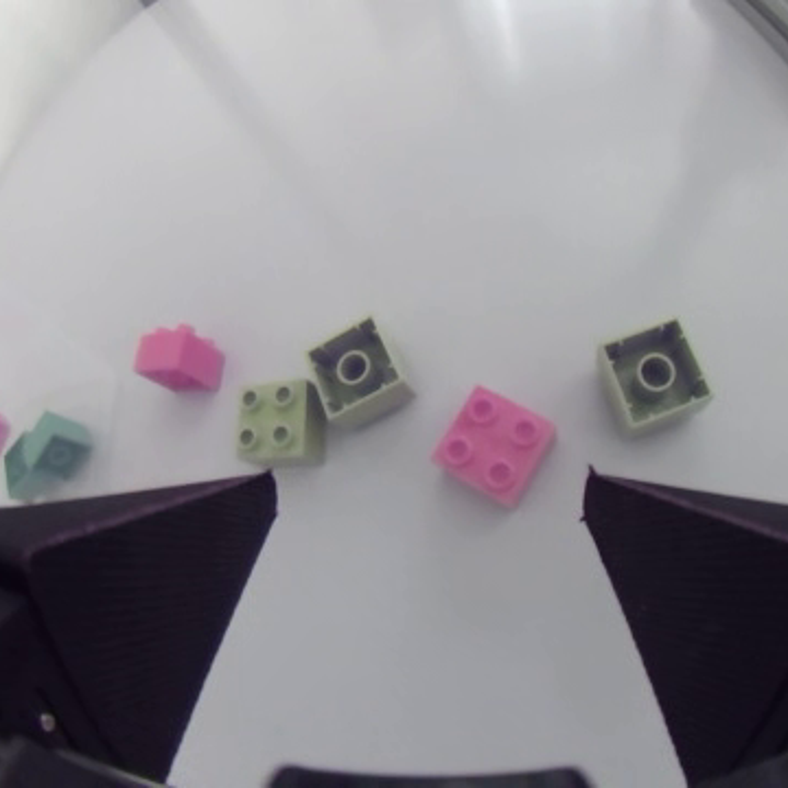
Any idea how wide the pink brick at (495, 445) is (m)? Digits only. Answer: 0.032
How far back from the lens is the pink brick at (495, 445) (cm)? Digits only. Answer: 16.2
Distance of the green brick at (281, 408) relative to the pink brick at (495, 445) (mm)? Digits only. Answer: 84
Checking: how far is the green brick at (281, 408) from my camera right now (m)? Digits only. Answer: 0.187
